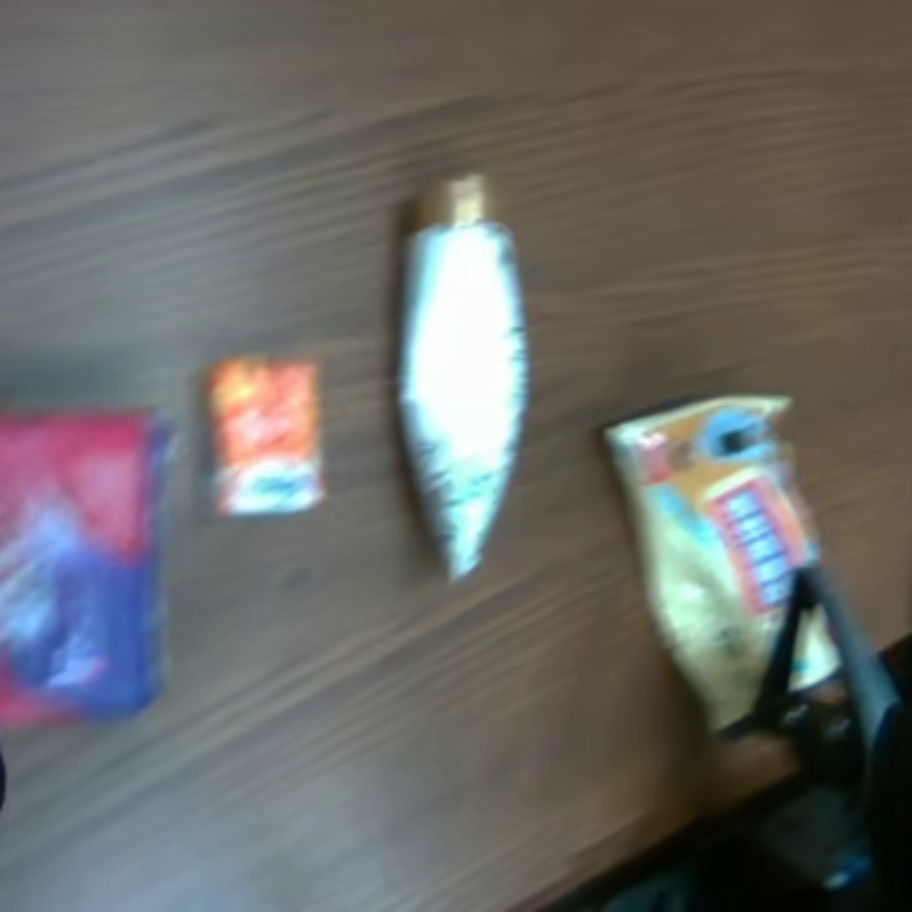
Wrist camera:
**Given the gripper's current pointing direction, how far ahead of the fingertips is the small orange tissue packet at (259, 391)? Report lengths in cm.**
30.8cm

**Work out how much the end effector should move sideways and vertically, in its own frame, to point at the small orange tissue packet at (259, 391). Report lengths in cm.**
left by 7.9cm; down by 7.7cm

